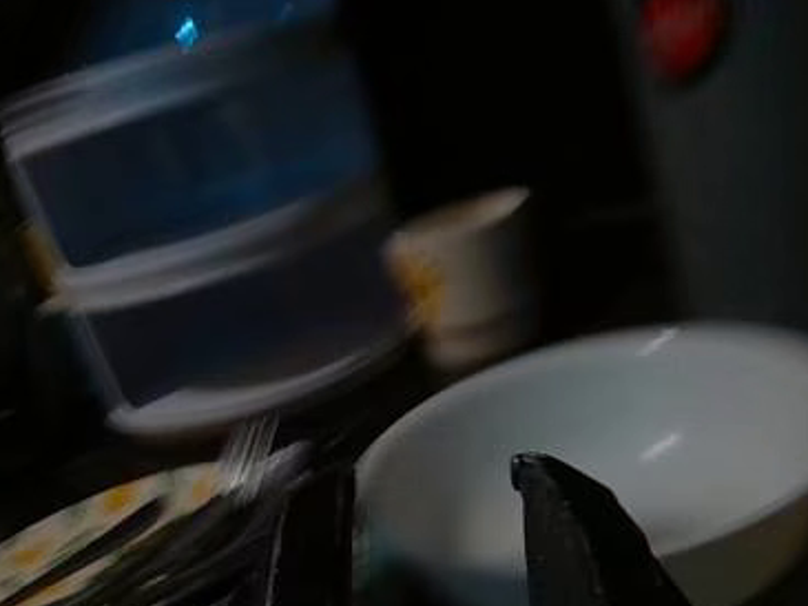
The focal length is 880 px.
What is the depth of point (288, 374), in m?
0.532
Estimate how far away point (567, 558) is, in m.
0.088
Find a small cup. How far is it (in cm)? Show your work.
Position in the image: (470, 273)
Edges: (410, 307), (532, 259)
Apparent size = √((532 − 410)² + (307 − 259)²) = 131 px
Actual size ≈ 7.6 cm
Depth = focal length × actual size ÷ apparent size = 880 × 7.6 ÷ 131 = 51.1 cm
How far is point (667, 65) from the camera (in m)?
0.357
